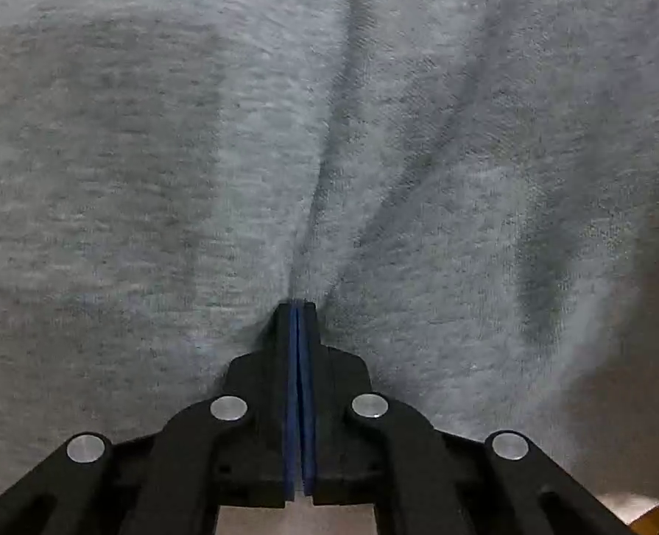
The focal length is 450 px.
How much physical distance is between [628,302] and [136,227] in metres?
0.147

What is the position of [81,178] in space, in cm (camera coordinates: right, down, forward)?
(-6.3, -2.1, 10.0)

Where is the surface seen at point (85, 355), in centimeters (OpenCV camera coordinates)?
(-6.2, 2.5, 10.4)

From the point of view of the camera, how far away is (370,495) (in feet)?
0.228

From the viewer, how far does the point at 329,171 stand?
4.52 inches

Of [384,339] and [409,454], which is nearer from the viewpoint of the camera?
[409,454]

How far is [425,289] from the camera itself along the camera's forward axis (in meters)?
0.118

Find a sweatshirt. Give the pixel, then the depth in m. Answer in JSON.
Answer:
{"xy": [157, 112], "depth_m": 0.102}

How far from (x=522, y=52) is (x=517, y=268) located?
0.065 metres

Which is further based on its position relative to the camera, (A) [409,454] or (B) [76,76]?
(B) [76,76]

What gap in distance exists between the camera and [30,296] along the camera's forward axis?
99mm

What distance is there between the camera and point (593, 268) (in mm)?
120

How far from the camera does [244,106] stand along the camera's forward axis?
107 millimetres

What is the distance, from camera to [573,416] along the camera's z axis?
128 millimetres

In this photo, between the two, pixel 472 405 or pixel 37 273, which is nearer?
pixel 37 273

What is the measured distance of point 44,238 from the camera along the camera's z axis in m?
0.099

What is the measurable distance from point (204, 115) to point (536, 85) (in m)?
0.097

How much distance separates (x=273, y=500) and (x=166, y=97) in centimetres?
9.4
